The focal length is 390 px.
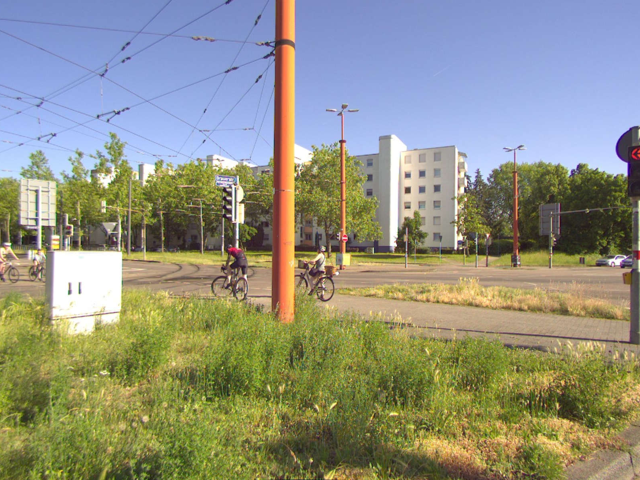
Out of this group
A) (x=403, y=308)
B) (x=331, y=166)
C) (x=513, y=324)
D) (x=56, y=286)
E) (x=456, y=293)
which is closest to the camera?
(x=56, y=286)

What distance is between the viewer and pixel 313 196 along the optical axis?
170ft

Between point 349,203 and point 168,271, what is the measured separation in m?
32.5

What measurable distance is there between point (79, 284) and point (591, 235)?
6682cm

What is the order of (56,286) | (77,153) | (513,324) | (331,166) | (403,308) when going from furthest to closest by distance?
(331,166), (77,153), (403,308), (513,324), (56,286)

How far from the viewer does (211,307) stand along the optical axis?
25.2 ft

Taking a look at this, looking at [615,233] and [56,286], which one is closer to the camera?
[56,286]

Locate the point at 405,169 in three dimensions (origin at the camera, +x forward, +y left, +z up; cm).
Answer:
(7442, -1586, 1267)

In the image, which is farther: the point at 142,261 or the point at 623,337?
the point at 142,261

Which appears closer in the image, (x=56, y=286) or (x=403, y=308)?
(x=56, y=286)

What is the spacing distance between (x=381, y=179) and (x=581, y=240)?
103 ft

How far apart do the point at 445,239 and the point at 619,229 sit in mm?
25767

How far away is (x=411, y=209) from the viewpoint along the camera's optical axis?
7347cm

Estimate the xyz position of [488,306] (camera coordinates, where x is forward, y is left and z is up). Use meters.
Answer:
(10.49, -4.41, -1.67)

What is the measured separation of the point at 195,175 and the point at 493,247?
155ft

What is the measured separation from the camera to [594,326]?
7.87 meters

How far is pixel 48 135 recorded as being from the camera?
1410 cm

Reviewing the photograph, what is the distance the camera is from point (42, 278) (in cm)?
644

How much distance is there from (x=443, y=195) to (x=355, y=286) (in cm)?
6116

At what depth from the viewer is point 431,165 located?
72002mm

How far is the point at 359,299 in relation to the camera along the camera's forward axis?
11598 millimetres

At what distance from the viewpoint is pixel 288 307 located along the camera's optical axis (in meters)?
7.61

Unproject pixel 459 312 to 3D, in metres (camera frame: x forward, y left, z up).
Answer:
(9.22, -3.21, -1.61)
